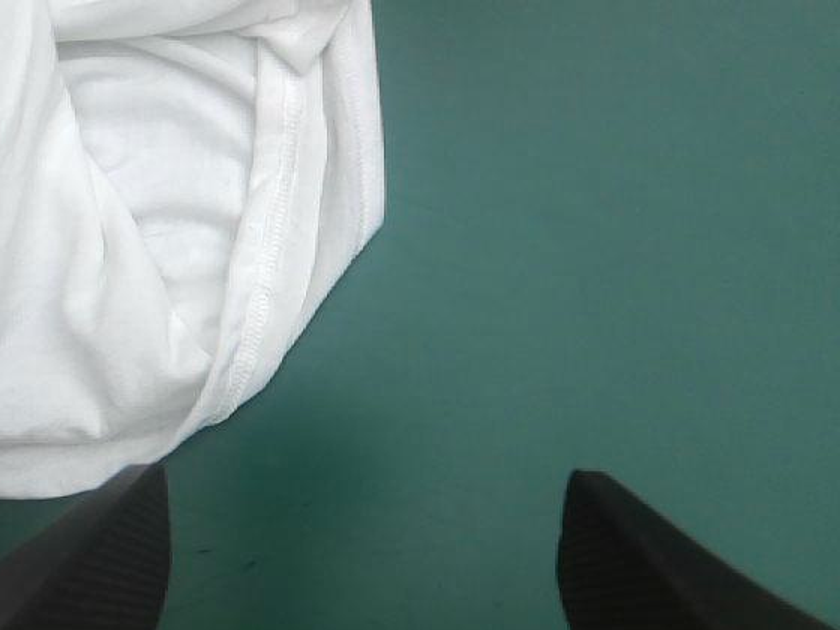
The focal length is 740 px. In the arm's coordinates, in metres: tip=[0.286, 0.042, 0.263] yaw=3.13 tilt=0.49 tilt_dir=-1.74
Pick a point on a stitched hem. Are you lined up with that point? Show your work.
Stitched hem: at (264, 300)
Spot straight below the gripper: (321, 458)
Error right in the picture ≈ -0.025 m
Error up in the picture ≈ 0.064 m
Picture right, in the arm's axes = (cos(yaw), sin(yaw)) = (cos(3.13), sin(3.13)) = (-1.000, 0.012)
Picture up, in the arm's axes = (-sin(yaw), cos(yaw)) = (-0.012, -1.000)
Move = error right × picture right + error up × picture up = -0.025 × (-1.000, 0.012) + 0.064 × (-0.012, -1.000) = (0.024, -0.064) m
Target = tip + move = (0.286, 0.042) + (0.024, -0.064) = (0.310, -0.022) m
Distance to move = √(0.024² + (-0.064)²) = 0.068 m
Lined up (within 0.02 m)? 0.068 ≥ 0.02, so no
